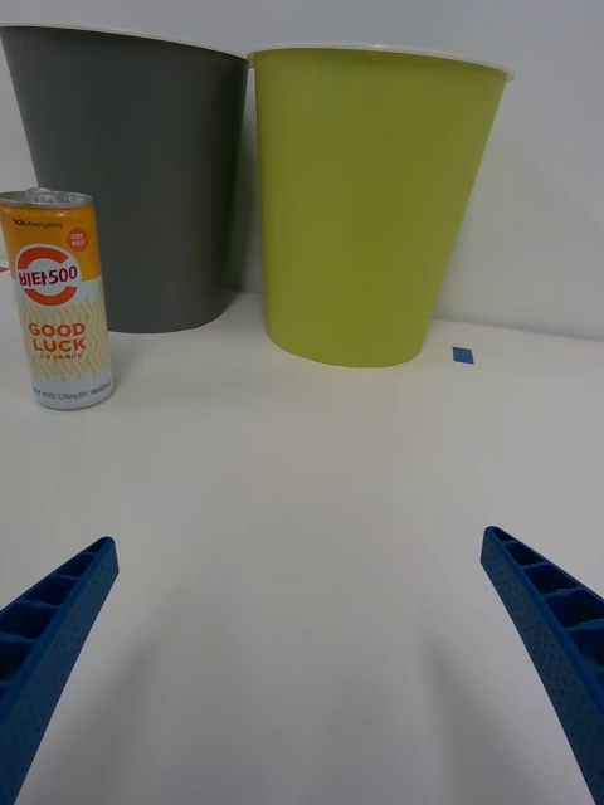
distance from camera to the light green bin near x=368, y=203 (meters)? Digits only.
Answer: 0.359
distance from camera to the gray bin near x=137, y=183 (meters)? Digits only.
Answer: 0.387
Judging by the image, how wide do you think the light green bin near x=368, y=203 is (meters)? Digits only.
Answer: 0.168
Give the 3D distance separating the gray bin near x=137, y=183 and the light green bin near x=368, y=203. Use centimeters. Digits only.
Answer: 18.2
